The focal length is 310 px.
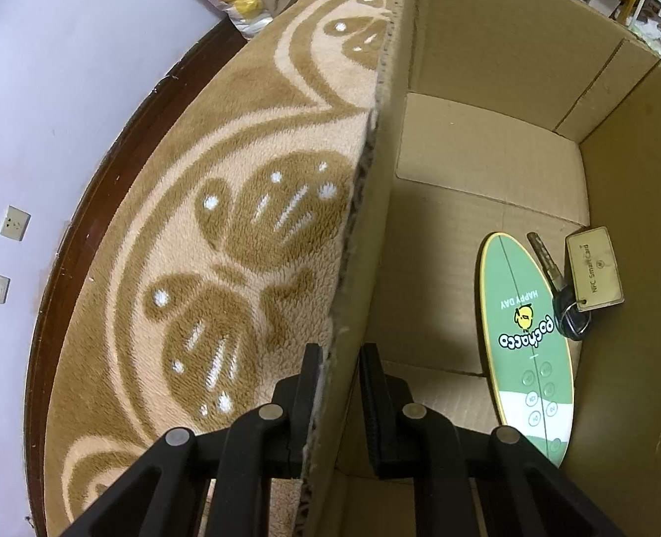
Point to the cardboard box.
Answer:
(642, 259)

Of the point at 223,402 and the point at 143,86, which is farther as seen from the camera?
the point at 143,86

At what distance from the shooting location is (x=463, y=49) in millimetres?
124

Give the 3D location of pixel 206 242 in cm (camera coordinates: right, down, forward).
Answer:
(-8.3, -1.7, 19.2)

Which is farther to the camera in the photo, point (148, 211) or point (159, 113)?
point (159, 113)

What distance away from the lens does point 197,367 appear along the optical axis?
0.17 m

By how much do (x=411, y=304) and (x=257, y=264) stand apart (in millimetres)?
94

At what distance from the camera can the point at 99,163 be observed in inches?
28.11

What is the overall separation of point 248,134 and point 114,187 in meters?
0.87

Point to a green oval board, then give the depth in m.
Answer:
(526, 343), 0.130 m

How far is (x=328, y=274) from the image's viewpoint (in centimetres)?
17.2

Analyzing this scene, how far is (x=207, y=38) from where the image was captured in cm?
77.9

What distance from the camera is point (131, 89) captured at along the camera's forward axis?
26.40 inches

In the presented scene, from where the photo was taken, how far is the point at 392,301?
0.15 meters

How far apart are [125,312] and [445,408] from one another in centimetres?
22.3

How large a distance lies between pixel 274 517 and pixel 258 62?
36.1cm

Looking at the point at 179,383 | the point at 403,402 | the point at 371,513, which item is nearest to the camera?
the point at 403,402

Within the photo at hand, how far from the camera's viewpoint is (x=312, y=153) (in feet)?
0.64

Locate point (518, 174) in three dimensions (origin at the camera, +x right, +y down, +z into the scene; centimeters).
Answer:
(11.2, -5.7, 15.3)

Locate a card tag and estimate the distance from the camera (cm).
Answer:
[595, 268], 12.2 cm
